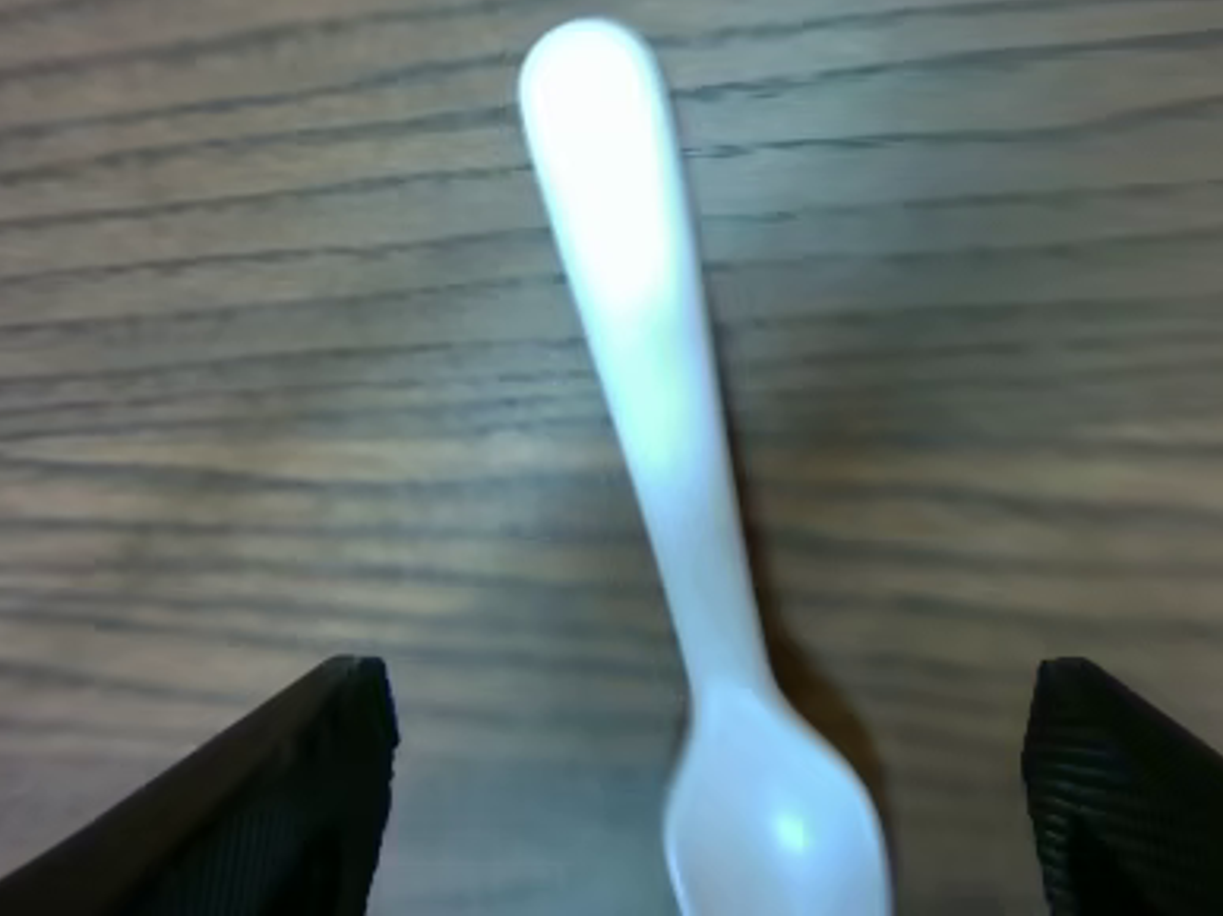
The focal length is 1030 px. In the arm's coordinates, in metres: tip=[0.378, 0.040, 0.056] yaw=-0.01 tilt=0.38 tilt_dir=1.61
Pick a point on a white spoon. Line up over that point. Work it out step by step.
White spoon: pixel (775, 841)
Where the gripper would land: (701, 551)
Offset right in the picture ~ 0.011 m
Offset up in the picture ~ -0.044 m
Picture right, in the arm's axes = (cos(yaw), sin(yaw)) = (cos(-0.01), sin(-0.01)) = (1.000, -0.010)
Picture up, in the arm's axes = (-sin(yaw), cos(yaw)) = (0.010, 1.000)
Move = offset right * picture right + offset up * picture up = 0.011 * (1.000, -0.010) + (-0.044) * (0.010, 1.000) = (0.011, -0.044) m
Goal = tip + move = (0.378, 0.040) + (0.011, -0.044) = (0.389, -0.004) m
Distance to move = sqrt(0.011**2 + (-0.044)**2) = 0.045 m
Lined up before moving (within 0.02 m)? 0.045 >= 0.02, so no
